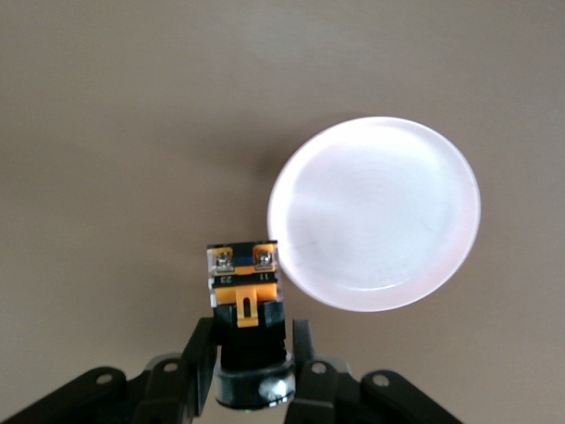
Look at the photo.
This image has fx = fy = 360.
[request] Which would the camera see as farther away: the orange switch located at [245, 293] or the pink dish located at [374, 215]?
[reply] pink dish
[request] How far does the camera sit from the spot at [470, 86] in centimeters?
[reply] 30.1
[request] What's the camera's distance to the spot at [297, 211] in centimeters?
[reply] 33.5
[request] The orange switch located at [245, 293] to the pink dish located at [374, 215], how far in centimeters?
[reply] 22.4
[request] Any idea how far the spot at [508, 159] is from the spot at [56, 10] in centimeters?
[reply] 41.0
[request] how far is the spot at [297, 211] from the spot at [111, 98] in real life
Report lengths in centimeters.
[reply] 19.6
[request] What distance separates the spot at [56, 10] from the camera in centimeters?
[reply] 29.5
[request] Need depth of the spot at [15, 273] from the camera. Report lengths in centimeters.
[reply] 38.2
